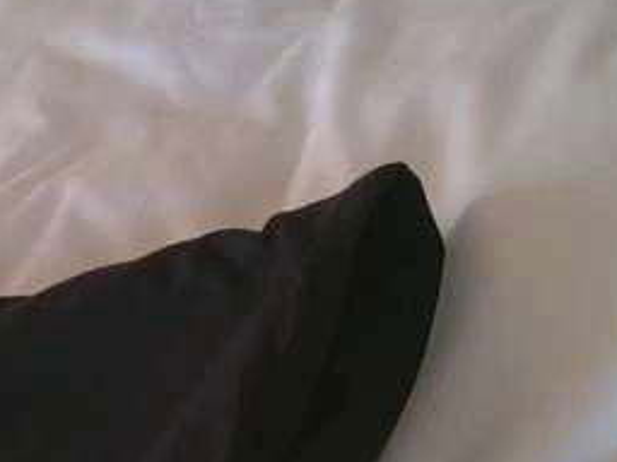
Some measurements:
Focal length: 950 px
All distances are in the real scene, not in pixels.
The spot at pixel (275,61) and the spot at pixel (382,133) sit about 10.1 cm from each other.
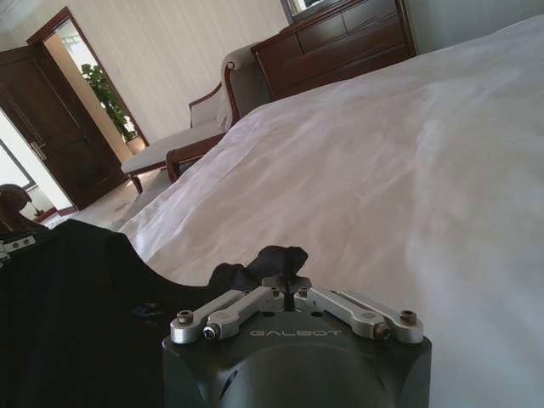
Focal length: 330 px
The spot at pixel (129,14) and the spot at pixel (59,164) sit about 206.1 cm from each other.
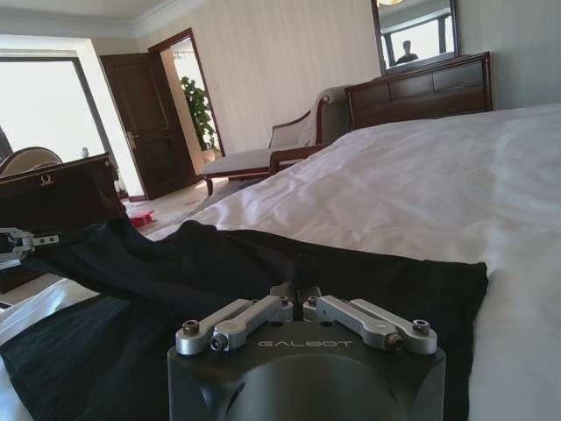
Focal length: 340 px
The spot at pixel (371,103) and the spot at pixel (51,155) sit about 376.3 cm from each other.
